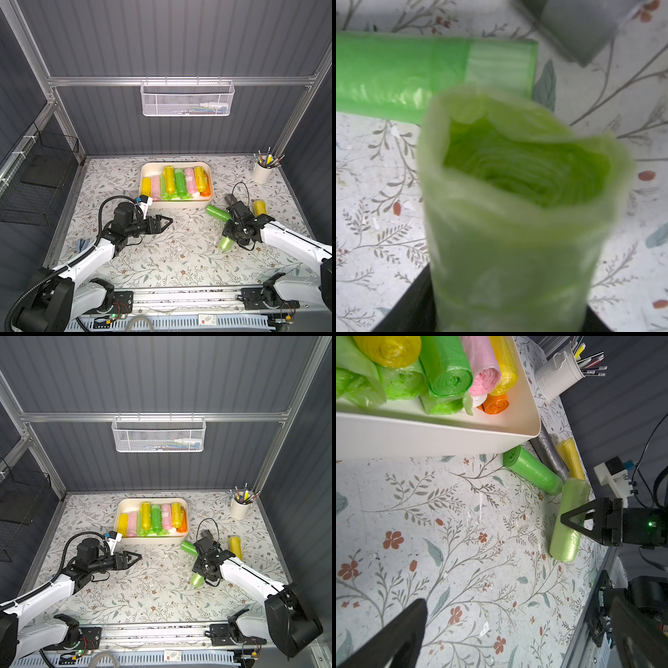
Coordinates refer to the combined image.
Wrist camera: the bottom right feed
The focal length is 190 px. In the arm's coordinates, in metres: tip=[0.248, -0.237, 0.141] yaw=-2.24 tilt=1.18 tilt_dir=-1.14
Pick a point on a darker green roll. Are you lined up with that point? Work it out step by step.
Darker green roll: pixel (532, 469)
Where the gripper would land, going straight down: (414, 608)
Offset right in the picture ≈ 0.135 m
Offset up in the picture ≈ 0.204 m
Picture right, in the arm's axes = (cos(yaw), sin(yaw)) = (cos(-2.24), sin(-2.24)) = (-0.620, -0.784)
Picture up, in the arm's axes = (-sin(yaw), cos(yaw)) = (0.784, -0.620)
Move = offset right · picture right + offset up · picture up = 0.135 · (-0.620, -0.784) + 0.204 · (0.784, -0.620) = (0.076, -0.232) m
New position = tip + move = (0.248, -0.237) + (0.076, -0.232) = (0.324, -0.469) m
Length of the move = √(0.076² + (-0.232)²) = 0.244 m
Lined up (within 0.02 m)? 0.244 ≥ 0.02, so no
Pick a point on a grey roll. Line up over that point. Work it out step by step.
Grey roll: pixel (548, 453)
Where the gripper would land, going straight down: (414, 608)
Offset right in the picture ≈ 0.196 m
Offset up in the picture ≈ 0.280 m
Picture right, in the arm's axes = (cos(yaw), sin(yaw)) = (cos(-2.24), sin(-2.24)) = (-0.620, -0.784)
Picture up, in the arm's axes = (-sin(yaw), cos(yaw)) = (0.784, -0.620)
Move = offset right · picture right + offset up · picture up = 0.196 · (-0.620, -0.784) + 0.280 · (0.784, -0.620) = (0.098, -0.327) m
New position = tip + move = (0.248, -0.237) + (0.098, -0.327) = (0.346, -0.564) m
Length of the move = √(0.098² + (-0.327)²) = 0.341 m
Lined up to begin with (within 0.02 m)? 0.341 ≥ 0.02, so no
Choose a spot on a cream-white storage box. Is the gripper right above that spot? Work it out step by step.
Cream-white storage box: pixel (396, 434)
Where the gripper would land, going straight down: (414, 608)
Offset right in the picture ≈ -0.067 m
Offset up in the picture ≈ 0.107 m
Picture right, in the arm's axes = (cos(yaw), sin(yaw)) = (cos(-2.24), sin(-2.24)) = (-0.620, -0.784)
Picture up, in the arm's axes = (-sin(yaw), cos(yaw)) = (0.784, -0.620)
Move = offset right · picture right + offset up · picture up = -0.067 · (-0.620, -0.784) + 0.107 · (0.784, -0.620) = (0.125, -0.014) m
New position = tip + move = (0.248, -0.237) + (0.125, -0.014) = (0.373, -0.251) m
Length of the move = √(0.125² + (-0.014)²) = 0.126 m
Lined up (within 0.02 m)? 0.126 ≥ 0.02, so no
